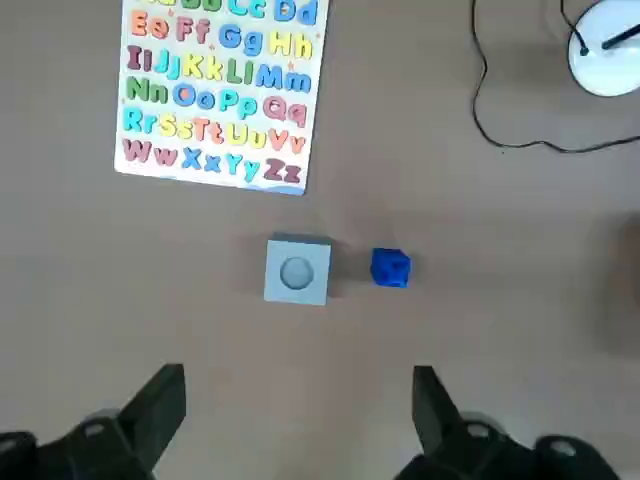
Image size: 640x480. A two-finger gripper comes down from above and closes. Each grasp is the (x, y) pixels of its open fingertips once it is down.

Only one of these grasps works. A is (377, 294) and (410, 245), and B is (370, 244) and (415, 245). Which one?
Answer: A

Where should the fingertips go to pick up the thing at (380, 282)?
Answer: [[369, 268], [413, 269]]

